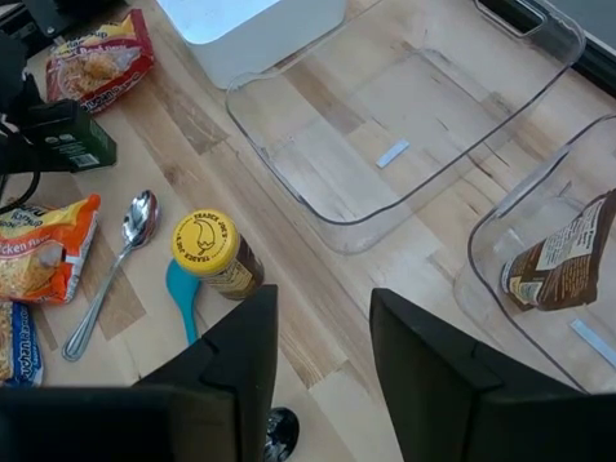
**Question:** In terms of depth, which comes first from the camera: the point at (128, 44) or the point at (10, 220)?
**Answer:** The point at (10, 220).

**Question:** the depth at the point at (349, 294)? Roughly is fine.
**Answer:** 38 centimeters.

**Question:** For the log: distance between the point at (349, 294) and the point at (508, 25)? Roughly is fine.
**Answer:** 35 centimeters.

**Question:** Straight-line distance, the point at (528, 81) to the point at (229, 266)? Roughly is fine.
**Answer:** 36 centimeters.

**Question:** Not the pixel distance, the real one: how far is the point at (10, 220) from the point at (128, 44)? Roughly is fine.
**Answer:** 24 centimeters.

